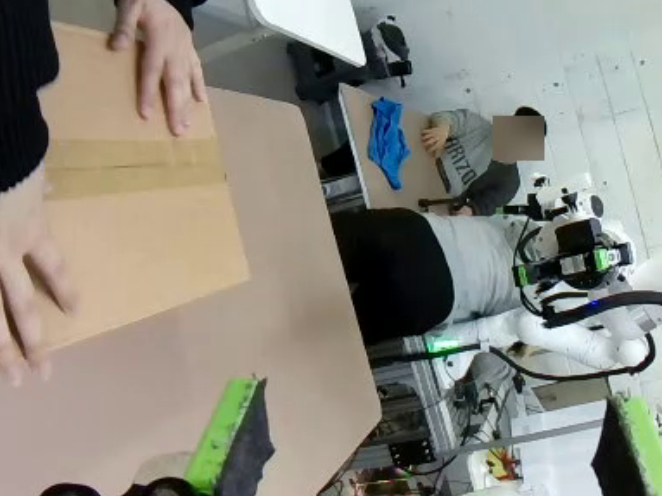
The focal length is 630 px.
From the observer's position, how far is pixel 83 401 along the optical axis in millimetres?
537

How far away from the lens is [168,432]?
0.63m

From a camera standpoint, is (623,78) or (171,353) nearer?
(171,353)

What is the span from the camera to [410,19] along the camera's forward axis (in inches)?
126.15

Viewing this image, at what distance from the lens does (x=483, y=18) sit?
121.35 inches

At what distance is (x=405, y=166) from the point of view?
2.05m

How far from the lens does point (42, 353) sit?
37.4 cm

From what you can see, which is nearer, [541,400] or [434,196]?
[434,196]

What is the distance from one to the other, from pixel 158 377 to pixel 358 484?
1846mm

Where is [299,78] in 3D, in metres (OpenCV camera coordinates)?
(-0.166, -0.843, 3.066)

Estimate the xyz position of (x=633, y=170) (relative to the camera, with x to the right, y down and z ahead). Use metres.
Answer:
(1.535, -0.400, 2.931)

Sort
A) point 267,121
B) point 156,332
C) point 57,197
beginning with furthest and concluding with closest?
point 267,121 → point 156,332 → point 57,197

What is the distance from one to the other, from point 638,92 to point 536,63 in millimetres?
555

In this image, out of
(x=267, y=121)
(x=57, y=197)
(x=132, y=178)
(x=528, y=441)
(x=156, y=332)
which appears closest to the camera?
(x=57, y=197)

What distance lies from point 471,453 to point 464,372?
0.859ft

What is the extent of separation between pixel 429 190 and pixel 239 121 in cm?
136.0

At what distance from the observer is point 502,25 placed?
10.033 ft

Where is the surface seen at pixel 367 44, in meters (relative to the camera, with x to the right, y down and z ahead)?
(0.166, -1.009, 3.000)

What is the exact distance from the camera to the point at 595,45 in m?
2.92

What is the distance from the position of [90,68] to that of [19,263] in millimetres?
206

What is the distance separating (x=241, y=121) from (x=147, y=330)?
1.312ft

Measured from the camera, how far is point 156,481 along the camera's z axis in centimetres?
10.8

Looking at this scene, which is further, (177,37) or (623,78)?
(623,78)
